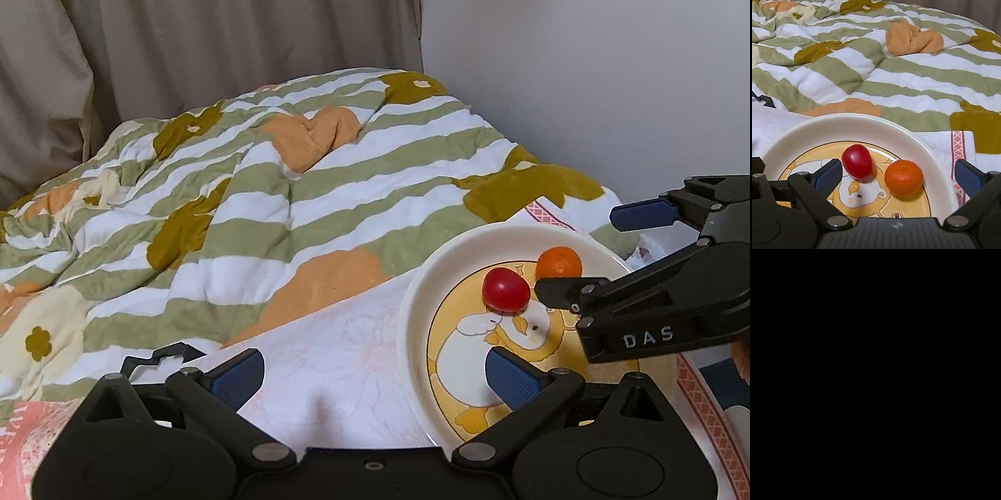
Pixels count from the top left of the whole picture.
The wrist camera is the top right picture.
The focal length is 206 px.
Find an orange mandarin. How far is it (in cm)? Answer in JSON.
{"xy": [904, 178], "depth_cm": 17.7}
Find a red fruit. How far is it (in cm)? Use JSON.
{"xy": [857, 161], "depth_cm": 19.1}
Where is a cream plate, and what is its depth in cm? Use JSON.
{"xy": [925, 156], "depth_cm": 19.7}
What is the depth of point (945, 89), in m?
0.57
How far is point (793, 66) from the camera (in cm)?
62.3
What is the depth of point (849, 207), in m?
0.18
